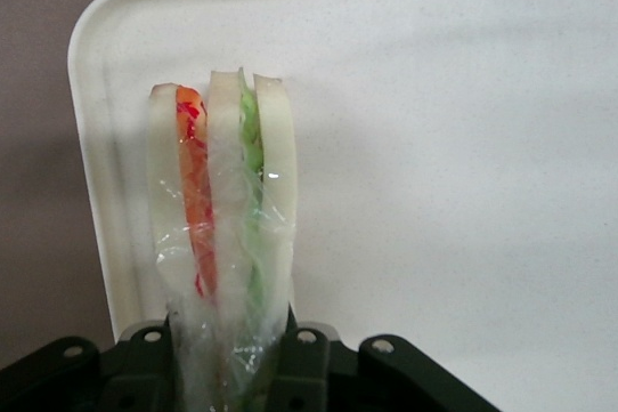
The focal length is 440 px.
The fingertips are 4.9 cm off the table.
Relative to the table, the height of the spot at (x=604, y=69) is 0.0 cm.
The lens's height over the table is 19.8 cm.
